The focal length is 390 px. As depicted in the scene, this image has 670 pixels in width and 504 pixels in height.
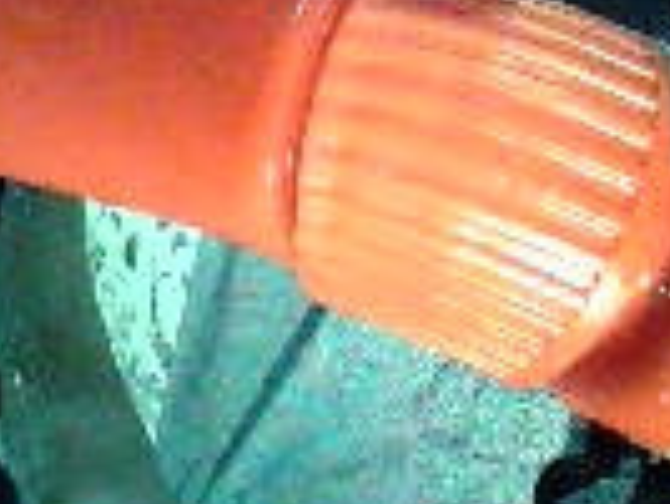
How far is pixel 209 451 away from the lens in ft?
0.944

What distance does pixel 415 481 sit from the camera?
8.10 inches

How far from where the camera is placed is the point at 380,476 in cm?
21.7

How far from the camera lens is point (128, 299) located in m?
0.361

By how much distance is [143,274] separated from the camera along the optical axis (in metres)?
0.348

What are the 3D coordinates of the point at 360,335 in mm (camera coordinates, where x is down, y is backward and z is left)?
(47, -221, -15)

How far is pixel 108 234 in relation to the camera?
0.384 meters

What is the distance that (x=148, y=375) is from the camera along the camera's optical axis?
13.41 inches

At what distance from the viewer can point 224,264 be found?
264mm

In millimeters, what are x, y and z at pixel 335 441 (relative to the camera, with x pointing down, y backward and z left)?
(121, -231, 0)

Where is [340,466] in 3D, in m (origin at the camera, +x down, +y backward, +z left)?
(0.140, -0.230, -0.004)

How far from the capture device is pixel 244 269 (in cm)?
26.6
